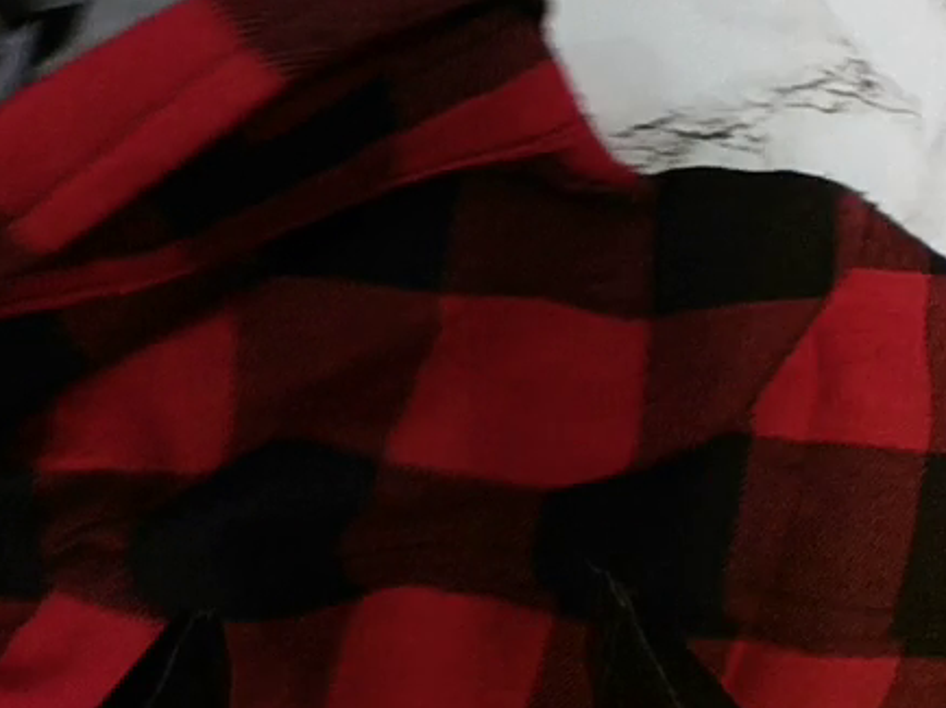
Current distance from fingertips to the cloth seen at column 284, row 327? 6.6 centimetres
